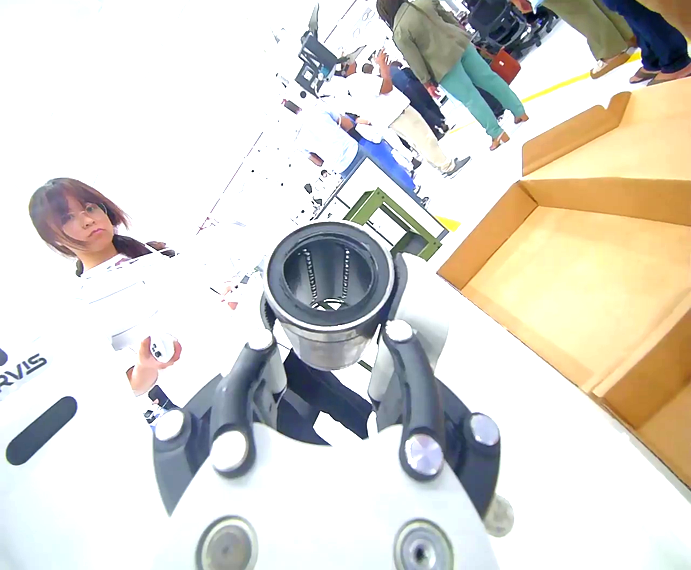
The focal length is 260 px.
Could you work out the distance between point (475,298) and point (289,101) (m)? 0.56 m
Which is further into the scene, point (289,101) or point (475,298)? Point (289,101)
